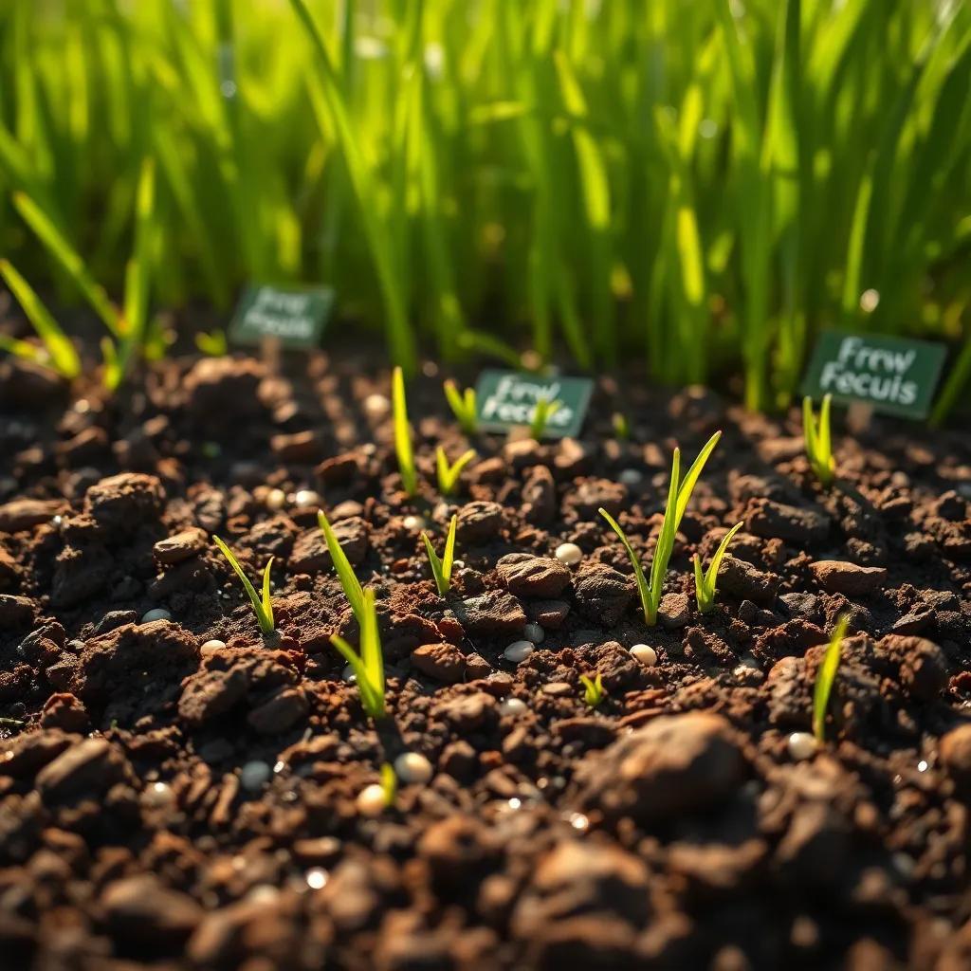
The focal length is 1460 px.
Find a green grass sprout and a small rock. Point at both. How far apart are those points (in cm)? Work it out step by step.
Green grass sprout: at (666, 532), depth ~ 41.4 cm
Small rock: at (848, 577), depth ~ 43.7 cm
Offset across the image ~ 5.9 cm
Depth offset = 43.7 - 41.4 = 2.3 cm
Distance = sqrt(offset across the image**2 + depth offset**2) = sqrt(5.9**2 + 2.3**2) = 6.3 cm
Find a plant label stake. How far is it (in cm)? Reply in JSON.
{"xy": [875, 374], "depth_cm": 50.4}
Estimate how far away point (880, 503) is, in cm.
47.0
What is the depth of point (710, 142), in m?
0.547
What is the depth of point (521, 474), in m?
0.494
